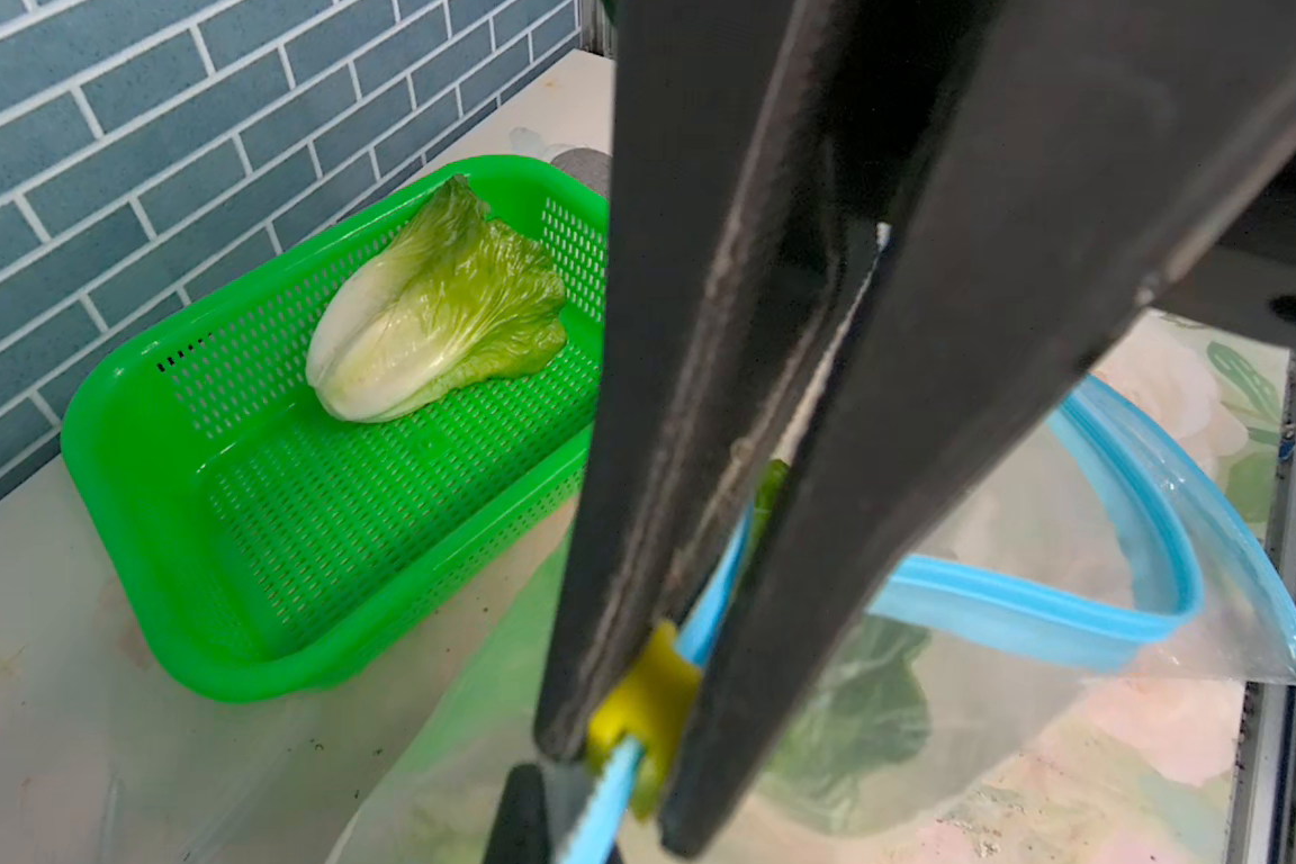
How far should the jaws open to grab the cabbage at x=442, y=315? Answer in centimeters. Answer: About 10.9 centimeters.
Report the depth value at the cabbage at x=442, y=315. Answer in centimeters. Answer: About 50.5 centimeters.
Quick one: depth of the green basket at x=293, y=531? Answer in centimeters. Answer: About 49.8 centimeters.
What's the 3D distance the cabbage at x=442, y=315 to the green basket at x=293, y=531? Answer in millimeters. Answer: About 164 millimeters.
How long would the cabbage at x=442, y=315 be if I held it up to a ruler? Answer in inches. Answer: About 6.5 inches.
